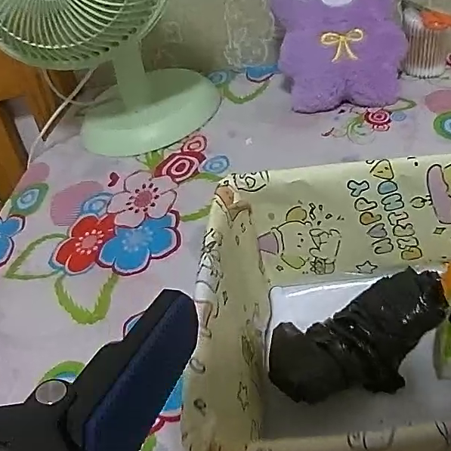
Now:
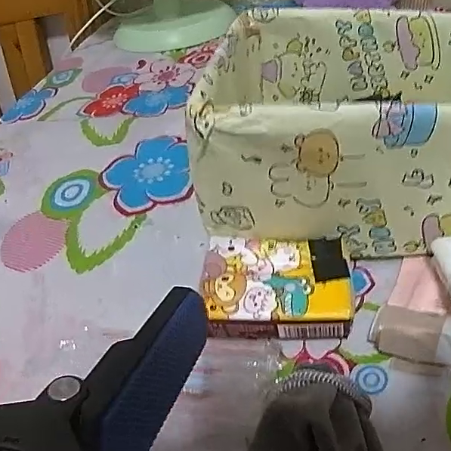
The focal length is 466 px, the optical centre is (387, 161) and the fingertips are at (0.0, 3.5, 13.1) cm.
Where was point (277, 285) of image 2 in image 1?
out of view
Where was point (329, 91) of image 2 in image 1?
[346, 258]
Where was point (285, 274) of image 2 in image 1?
out of view
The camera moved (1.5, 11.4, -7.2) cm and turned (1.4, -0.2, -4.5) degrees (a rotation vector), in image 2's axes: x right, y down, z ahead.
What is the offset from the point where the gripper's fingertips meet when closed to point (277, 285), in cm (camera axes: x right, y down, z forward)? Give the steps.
In image 1: out of view, so can't triangulate
Depth ≈ 20.7 cm
Right of the camera ≈ -5.1 cm
Down from the camera ≈ 5.8 cm
Offset = (right, down, depth) − fingertips = (-5.1, 5.8, 20.7) − (0.0, 3.5, 13.1) = (-5.1, 2.3, 7.6) cm
If I closed now, would that point be between the fingertips? no
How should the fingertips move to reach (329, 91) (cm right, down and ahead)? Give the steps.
In image 1: (346, 258)
Lens distortion: small
Without the rotation = (346, 258) rotated by (-1.4, 0.2, 4.5) degrees = (339, 266)
Shift in y = 266 − 91 = 175 px
Pixels from centre = 266 − 161 = 105 px
Depth = (focal length × move down − pixels from centre × move ahead) ÷ shift = (466 × 11.4 − 105 × (-7.2)) ÷ 175 = (5312.4 − (-756)) ÷ 175 = 6068.4 ÷ 175 = 34.7 cm
Right of the camera = (x − centre x) × depth ÷ focal length = (329 − 387) × 34.7 ÷ 466 = -4.3 cm
Down from the camera = (y − centre y) × depth ÷ focal length = (91 − 161) × 34.7 ÷ 466 = -5.2 cm
Offset = (right, down, depth) − fingertips = (-4.3, -5.2, 34.7) − (0.0, 3.5, 13.1) = (-4.3, -8.7, 21.6) cm
If I closed now, would that point be between the fingertips? no
